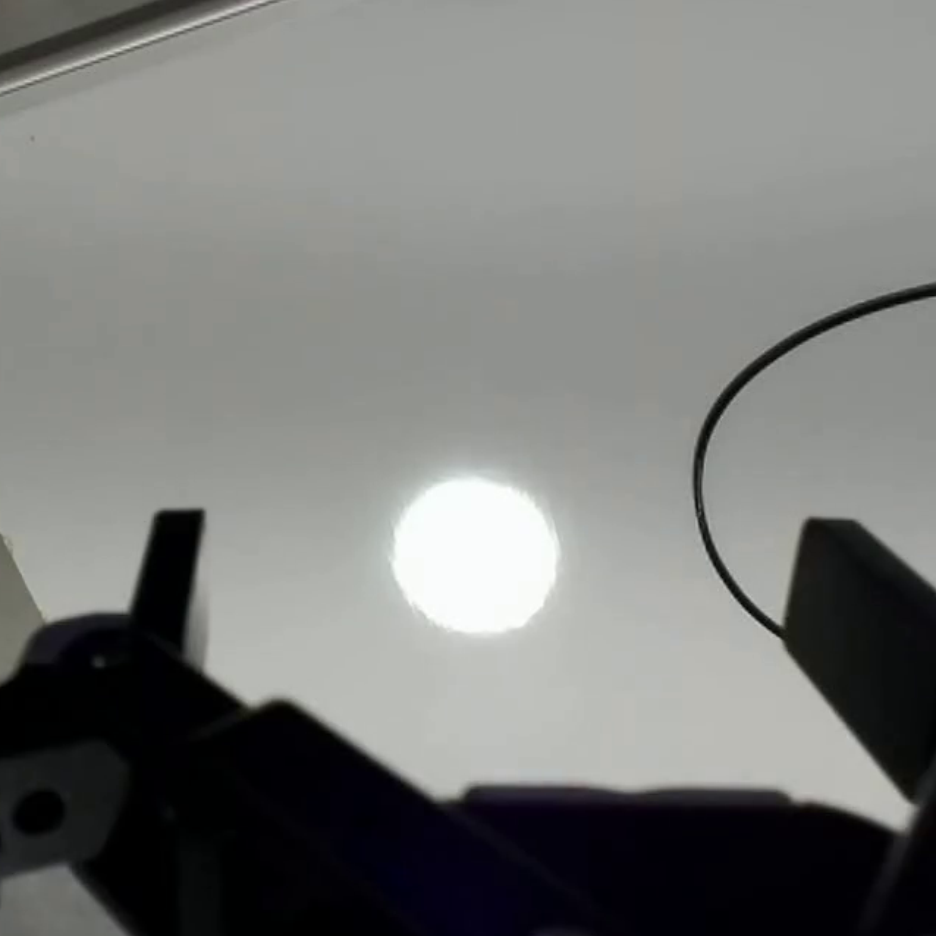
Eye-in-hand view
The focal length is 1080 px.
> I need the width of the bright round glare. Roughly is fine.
About 87 mm
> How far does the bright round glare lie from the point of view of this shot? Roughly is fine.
About 578 mm
